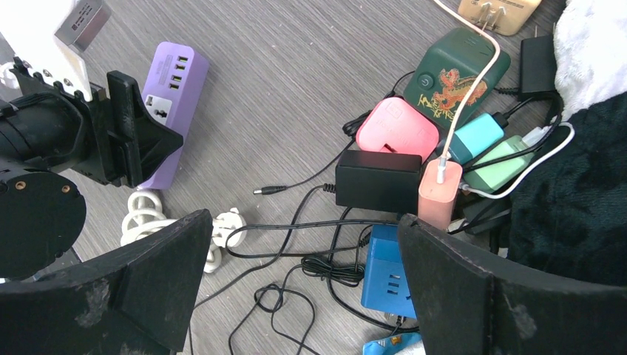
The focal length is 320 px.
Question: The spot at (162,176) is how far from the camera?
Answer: It's 34.7 centimeters away.

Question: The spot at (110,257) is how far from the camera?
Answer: It's 9.2 centimeters away.

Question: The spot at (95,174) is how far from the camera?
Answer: It's 26.7 centimeters away.

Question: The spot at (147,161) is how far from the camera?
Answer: It's 29.9 centimeters away.

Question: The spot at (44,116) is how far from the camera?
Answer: It's 21.9 centimeters away.

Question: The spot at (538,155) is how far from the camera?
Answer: It's 22.8 centimeters away.

